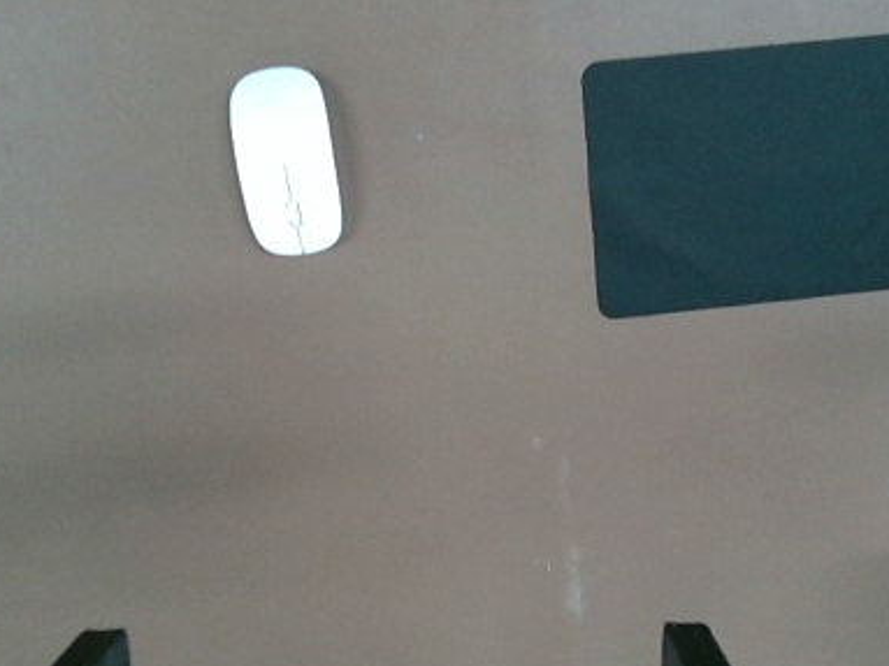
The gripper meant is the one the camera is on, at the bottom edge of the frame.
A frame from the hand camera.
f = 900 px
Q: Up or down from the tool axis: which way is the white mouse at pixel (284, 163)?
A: Up
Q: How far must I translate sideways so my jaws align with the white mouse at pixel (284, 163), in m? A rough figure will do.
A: Left: 0.09 m
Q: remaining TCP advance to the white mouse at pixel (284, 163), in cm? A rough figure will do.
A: Around 39 cm
